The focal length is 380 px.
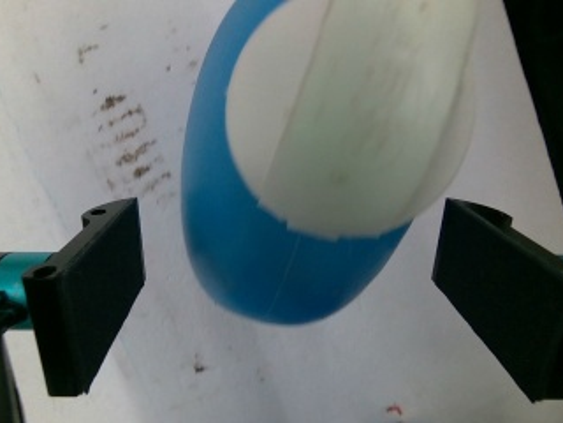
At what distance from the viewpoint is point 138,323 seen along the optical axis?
0.246m

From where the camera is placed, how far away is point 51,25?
0.218 m

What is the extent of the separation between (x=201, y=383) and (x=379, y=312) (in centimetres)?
12.8

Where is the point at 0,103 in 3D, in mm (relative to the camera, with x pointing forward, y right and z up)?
(222, -173, 67)

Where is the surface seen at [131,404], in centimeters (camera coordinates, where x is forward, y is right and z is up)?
(25.3, -10.3, -13.2)

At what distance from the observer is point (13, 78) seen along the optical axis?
8.68 inches

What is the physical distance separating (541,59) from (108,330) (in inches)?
16.40

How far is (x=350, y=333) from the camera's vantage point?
0.257 m

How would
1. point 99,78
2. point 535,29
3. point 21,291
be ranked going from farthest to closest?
1. point 535,29
2. point 99,78
3. point 21,291

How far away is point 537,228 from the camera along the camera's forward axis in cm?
25.6

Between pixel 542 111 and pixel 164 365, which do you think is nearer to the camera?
pixel 164 365

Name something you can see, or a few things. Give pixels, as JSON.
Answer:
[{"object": "blue shoulder", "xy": [252, 256]}, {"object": "cap", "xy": [349, 115]}]

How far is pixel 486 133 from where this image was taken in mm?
245

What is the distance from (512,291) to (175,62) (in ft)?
0.696

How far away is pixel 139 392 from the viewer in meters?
0.252

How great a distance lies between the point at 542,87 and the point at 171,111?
0.332 m

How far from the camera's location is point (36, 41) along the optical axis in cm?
21.9
